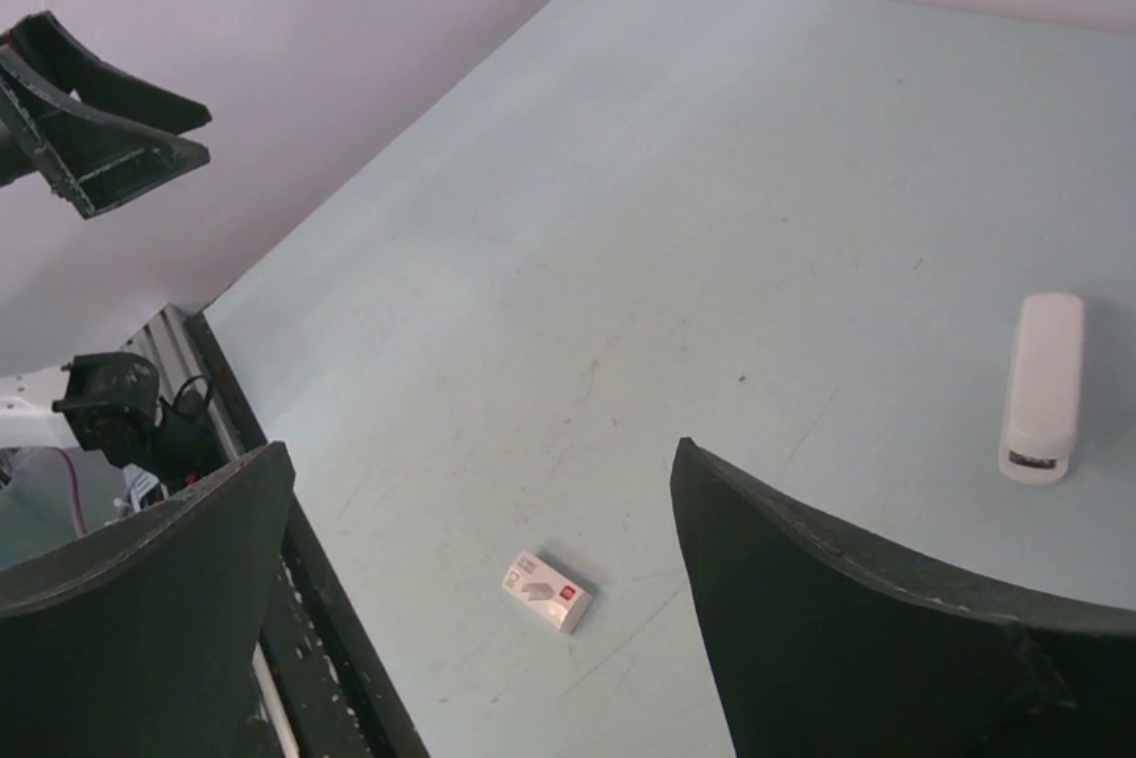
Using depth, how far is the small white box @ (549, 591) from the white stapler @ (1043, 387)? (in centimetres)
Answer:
29.5 centimeters.
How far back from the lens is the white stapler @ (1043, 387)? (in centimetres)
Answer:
34.8 centimeters.
